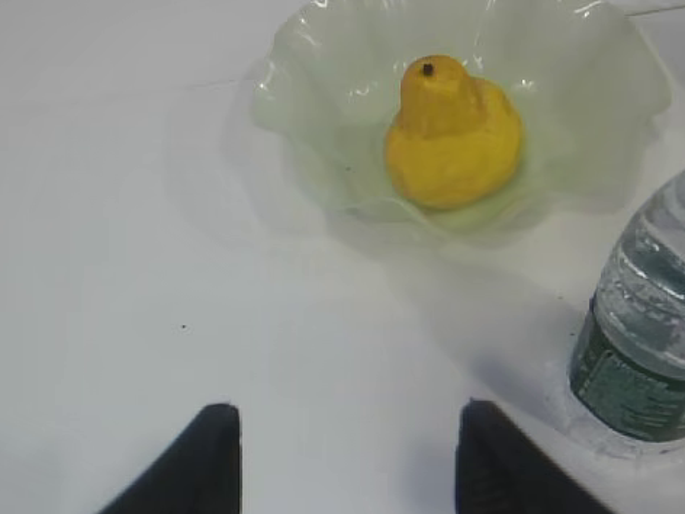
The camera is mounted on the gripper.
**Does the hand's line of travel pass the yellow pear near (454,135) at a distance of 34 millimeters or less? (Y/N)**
N

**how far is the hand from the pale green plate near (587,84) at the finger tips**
That's about 355 millimeters.

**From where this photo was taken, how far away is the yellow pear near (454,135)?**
356 millimeters or so.

